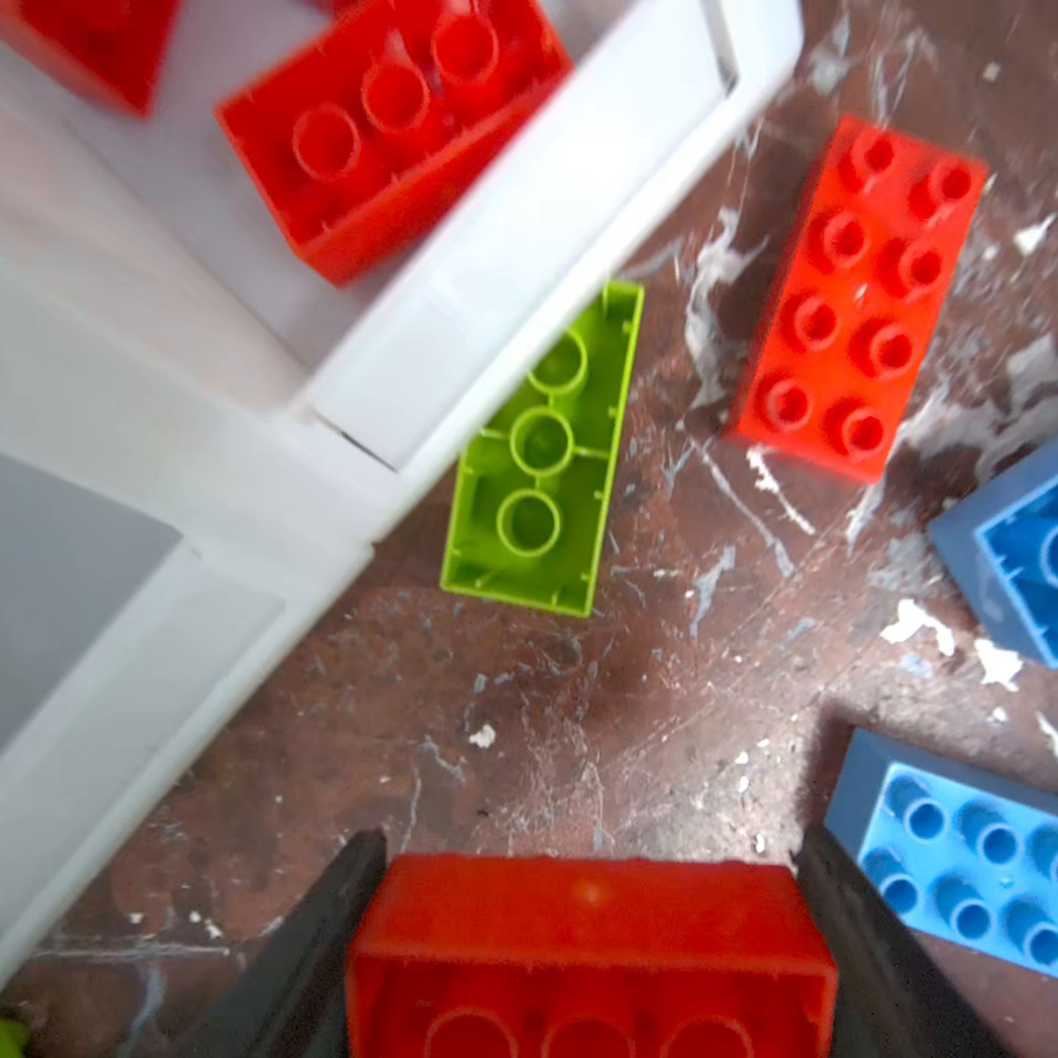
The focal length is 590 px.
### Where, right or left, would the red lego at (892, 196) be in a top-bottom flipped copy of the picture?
Right.

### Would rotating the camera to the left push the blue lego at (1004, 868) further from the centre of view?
Yes.

